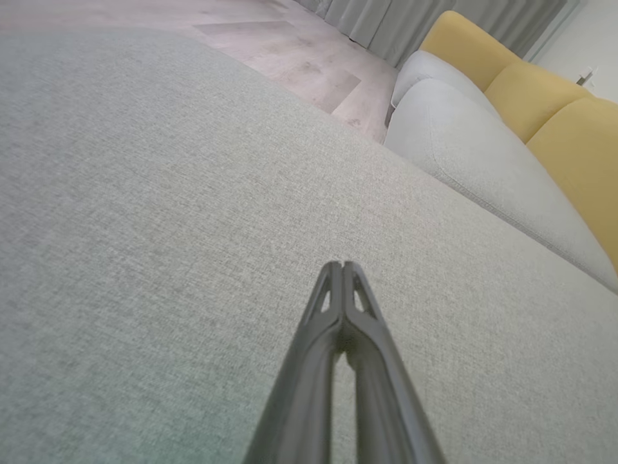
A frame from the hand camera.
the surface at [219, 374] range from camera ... 0.13 m
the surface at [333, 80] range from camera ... 1.88 m
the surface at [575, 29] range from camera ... 2.21 m
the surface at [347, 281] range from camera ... 0.09 m
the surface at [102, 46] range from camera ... 0.29 m
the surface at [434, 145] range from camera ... 0.68 m
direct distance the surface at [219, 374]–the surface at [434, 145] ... 0.68 m
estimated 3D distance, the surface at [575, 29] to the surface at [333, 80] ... 2.06 m
